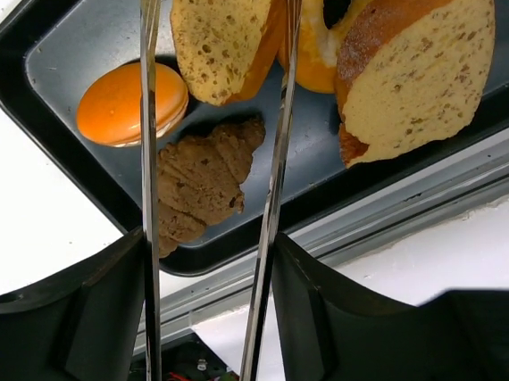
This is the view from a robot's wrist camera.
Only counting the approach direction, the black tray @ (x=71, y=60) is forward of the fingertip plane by 15.4 cm.
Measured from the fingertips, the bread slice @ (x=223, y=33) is 12.2 cm away.
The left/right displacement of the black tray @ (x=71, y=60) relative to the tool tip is 10.5 cm left.
